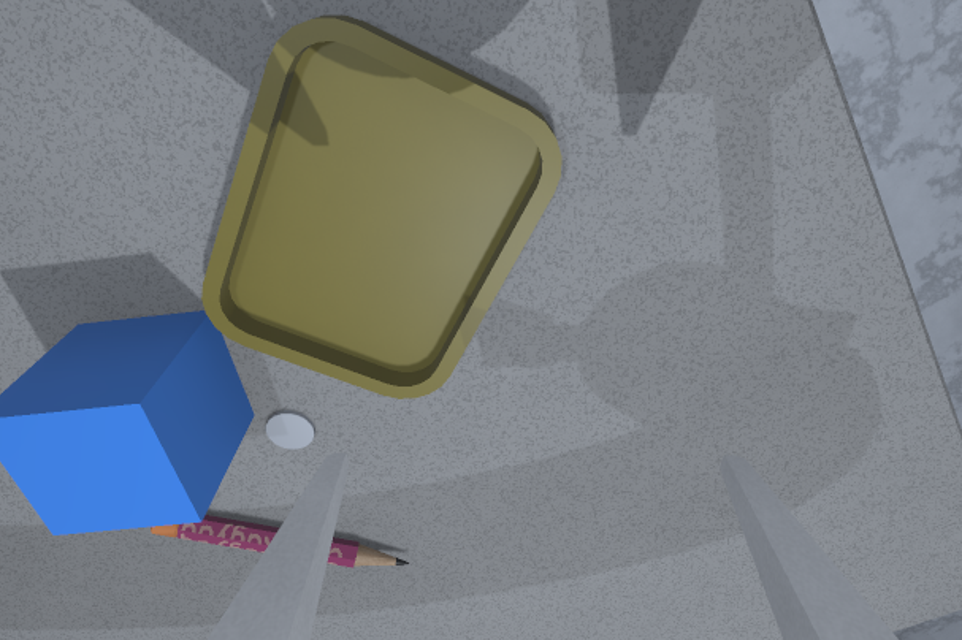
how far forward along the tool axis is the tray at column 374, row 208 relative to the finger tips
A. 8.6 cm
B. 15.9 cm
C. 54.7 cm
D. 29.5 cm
A
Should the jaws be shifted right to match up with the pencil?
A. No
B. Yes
A
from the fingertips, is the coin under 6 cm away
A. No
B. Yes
A
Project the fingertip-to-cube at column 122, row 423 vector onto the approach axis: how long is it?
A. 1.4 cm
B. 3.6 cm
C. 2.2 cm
B
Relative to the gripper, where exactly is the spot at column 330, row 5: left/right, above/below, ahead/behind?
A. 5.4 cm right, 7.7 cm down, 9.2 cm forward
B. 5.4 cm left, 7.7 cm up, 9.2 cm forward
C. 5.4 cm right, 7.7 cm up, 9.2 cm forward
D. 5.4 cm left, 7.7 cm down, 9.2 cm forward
B
